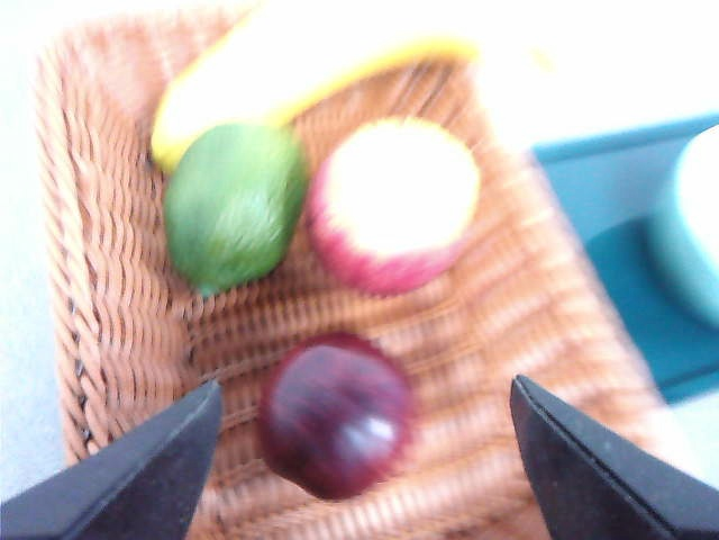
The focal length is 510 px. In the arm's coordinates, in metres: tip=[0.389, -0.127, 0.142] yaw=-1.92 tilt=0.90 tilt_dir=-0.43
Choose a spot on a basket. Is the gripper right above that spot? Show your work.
Basket: at (520, 306)
Going straight down, the gripper lands at: (357, 439)
Error right in the picture ≈ 0.074 m
Error up in the picture ≈ 0.064 m
Picture right, in the arm's axes = (cos(yaw), sin(yaw)) = (cos(-1.92), sin(-1.92)) = (-0.342, -0.940)
Picture up, in the arm's axes = (-sin(yaw), cos(yaw)) = (0.940, -0.342)
Move = error right × picture right + error up × picture up = 0.074 × (-0.342, -0.940) + 0.064 × (0.940, -0.342) = (0.035, -0.091) m
Target = tip + move = (0.389, -0.127) + (0.035, -0.091) = (0.424, -0.218) m
Length of the move = √(0.035² + (-0.091)²) = 0.097 m
Lined up (within 0.02 m)? 0.097 ≥ 0.02, so no
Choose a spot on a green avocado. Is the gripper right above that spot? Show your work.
Green avocado: at (238, 182)
Going straight down, the gripper lands at: (357, 439)
Error right in the picture ≈ -0.049 m
Error up in the picture ≈ 0.099 m
Picture right, in the arm's axes = (cos(yaw), sin(yaw)) = (cos(-1.92), sin(-1.92)) = (-0.342, -0.940)
Picture up, in the arm's axes = (-sin(yaw), cos(yaw)) = (0.940, -0.342)
Move = error right × picture right + error up × picture up = -0.049 × (-0.342, -0.940) + 0.099 × (0.940, -0.342) = (0.110, 0.012) m
Target = tip + move = (0.389, -0.127) + (0.110, 0.012) = (0.499, -0.115) m
Length of the move = √(0.110² + 0.012²) = 0.111 m
Lined up (within 0.02 m)? 0.111 ≥ 0.02, so no
